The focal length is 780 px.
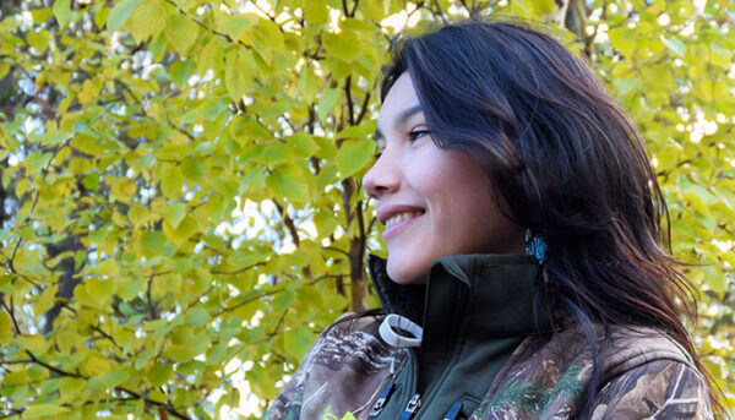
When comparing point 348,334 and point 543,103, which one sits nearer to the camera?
point 543,103

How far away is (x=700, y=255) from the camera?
8.20 feet

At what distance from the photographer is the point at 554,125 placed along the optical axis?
1.29 m

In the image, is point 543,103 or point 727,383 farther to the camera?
point 727,383

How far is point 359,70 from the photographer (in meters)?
2.29

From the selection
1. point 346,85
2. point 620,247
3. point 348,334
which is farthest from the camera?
point 346,85

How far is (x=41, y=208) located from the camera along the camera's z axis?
9.25 ft

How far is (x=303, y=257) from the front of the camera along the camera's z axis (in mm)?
2508

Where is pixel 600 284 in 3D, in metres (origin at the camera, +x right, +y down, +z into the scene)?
(0.36, 0.12, 1.22)

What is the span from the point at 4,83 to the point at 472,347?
617 cm

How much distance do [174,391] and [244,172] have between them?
0.87 m

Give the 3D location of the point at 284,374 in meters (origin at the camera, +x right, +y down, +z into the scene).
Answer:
(-0.28, 0.56, 2.67)

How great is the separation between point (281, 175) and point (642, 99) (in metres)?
1.56

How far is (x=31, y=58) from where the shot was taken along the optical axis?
348 cm

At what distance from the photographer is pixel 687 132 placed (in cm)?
273

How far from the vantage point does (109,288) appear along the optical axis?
2.39 metres

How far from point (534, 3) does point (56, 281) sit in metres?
1.93

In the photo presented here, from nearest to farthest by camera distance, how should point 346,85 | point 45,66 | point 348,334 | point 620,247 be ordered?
point 620,247
point 348,334
point 346,85
point 45,66

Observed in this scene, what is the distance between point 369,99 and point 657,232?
1496mm

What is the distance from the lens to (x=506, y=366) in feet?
3.85

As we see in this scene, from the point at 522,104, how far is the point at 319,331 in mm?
1342

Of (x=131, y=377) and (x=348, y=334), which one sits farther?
(x=131, y=377)

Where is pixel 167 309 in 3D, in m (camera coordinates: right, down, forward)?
(-0.93, 0.46, 3.62)
